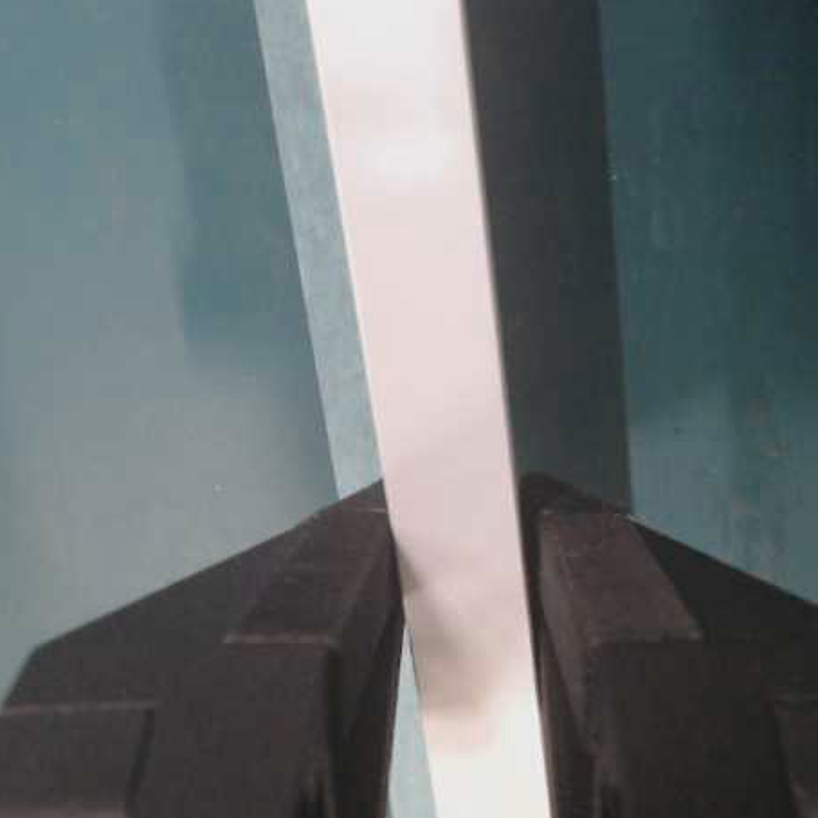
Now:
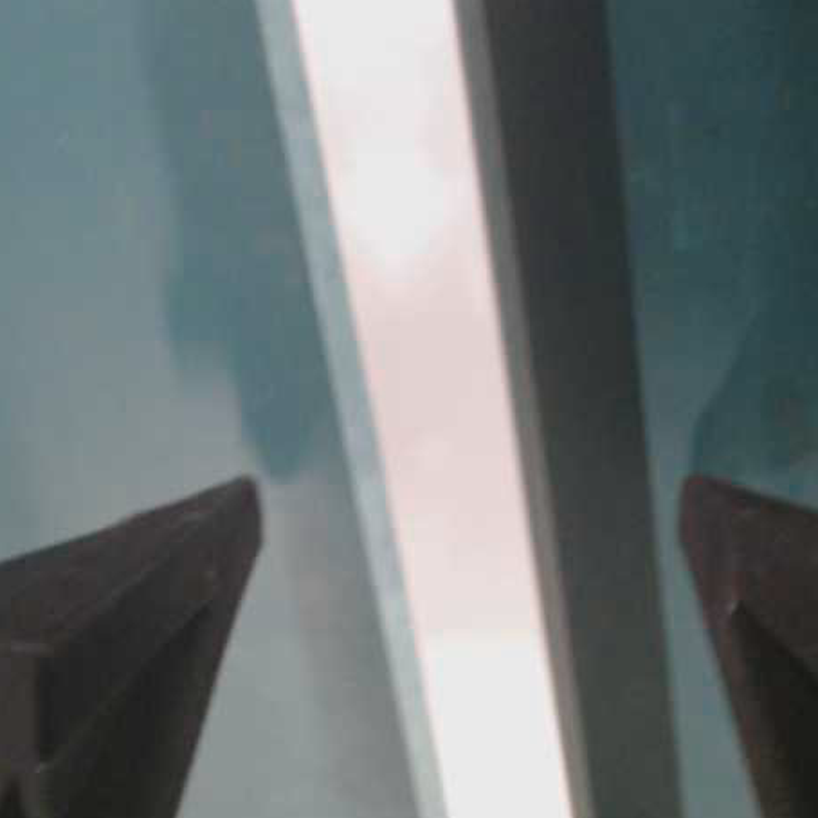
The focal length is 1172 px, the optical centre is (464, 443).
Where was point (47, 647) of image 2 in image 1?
on the gripper
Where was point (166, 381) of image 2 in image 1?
[155, 365]
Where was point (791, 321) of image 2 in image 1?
[762, 317]
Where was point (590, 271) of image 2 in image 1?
[570, 265]
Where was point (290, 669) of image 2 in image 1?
hidden
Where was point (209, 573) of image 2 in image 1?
on the gripper
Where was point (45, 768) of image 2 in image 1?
on the gripper
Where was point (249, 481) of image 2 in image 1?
moved
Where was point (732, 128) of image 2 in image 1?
[709, 131]
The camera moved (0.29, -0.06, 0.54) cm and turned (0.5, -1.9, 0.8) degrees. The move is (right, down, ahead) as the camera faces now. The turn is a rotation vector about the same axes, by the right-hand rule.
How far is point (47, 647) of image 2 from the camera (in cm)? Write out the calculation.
Same point in image 1: it moves with the camera, so can't triangulate
Depth by eye ~ 9.7 cm
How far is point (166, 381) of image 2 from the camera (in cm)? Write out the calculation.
Same point in image 1: (155, 365)
Lens distortion: small
Corrected for the turn = (155, 365) rotated by (-0.5, 1.9, -0.8) degrees = (195, 380)
Disparity in x = 195 - 166 = 29 px
Pixels from centre = 195 - 464 = -269 px
Depth = (focal length * move right - pixels from centre * move ahead) / disparity = (1172 * 0.29 - (-269) * 0.54) / 29 = (339.88 - (-145.26)) / 29 = 485.14 / 29 = 16.7 cm
